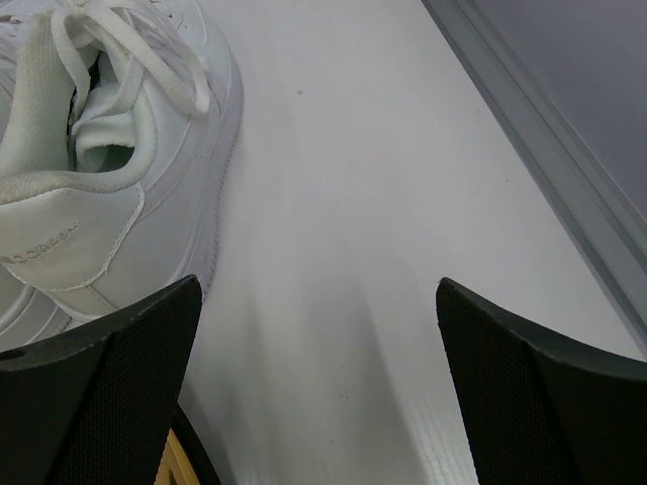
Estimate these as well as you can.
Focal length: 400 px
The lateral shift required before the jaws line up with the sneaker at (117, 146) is 4 inches to the left.
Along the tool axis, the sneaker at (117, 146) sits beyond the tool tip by 3 inches.
